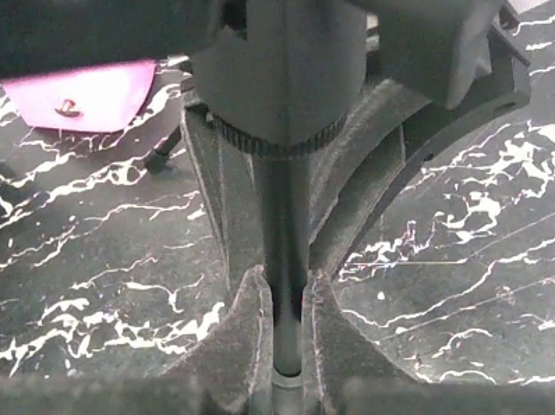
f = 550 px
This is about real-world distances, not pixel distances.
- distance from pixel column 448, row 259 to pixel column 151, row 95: 30.1 cm.
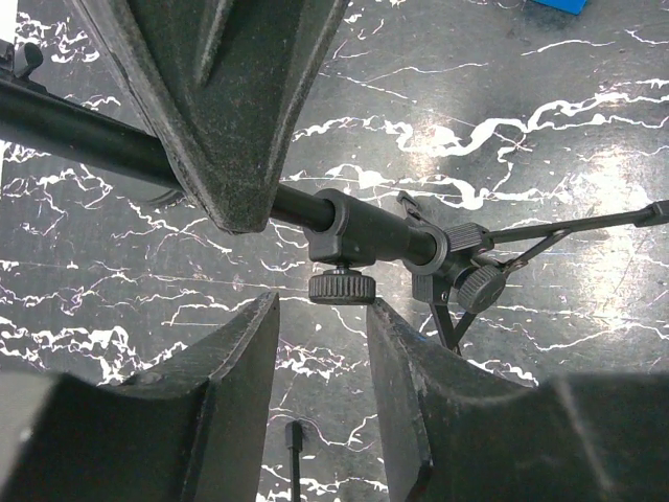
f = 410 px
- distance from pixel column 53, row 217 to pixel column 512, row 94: 46.2 cm.
